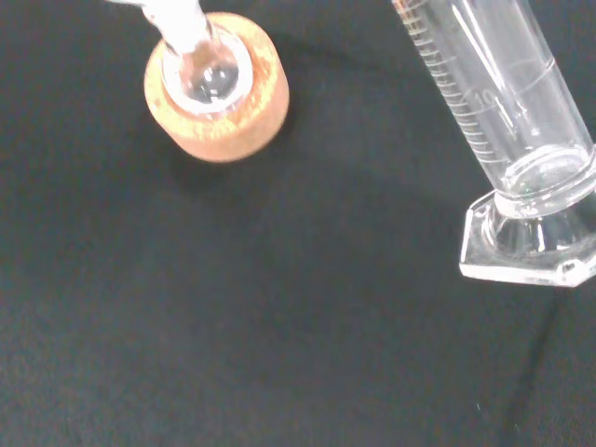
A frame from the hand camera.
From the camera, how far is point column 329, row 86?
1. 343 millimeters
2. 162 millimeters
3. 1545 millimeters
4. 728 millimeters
1
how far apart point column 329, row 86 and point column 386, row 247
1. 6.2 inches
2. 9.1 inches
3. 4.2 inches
3
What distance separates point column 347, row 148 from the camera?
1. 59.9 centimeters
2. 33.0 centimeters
2
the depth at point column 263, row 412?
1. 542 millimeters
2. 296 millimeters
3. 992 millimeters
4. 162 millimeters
2
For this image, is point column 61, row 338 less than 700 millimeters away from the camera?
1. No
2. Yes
2
